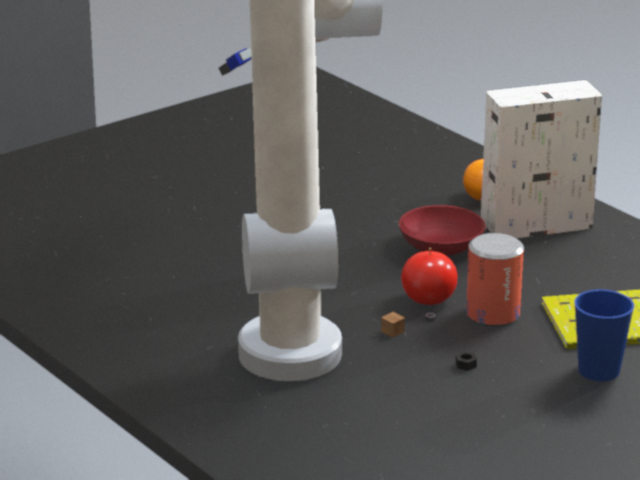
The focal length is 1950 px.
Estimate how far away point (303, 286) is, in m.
2.514
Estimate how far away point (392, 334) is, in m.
2.651
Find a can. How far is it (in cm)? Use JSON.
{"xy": [494, 279], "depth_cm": 264.4}
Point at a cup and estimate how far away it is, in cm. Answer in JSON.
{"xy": [602, 332], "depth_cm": 250.7}
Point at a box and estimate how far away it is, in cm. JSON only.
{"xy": [540, 159], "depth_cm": 287.3}
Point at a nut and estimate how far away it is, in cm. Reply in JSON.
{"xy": [466, 361], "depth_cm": 256.9}
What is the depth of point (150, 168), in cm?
314.4
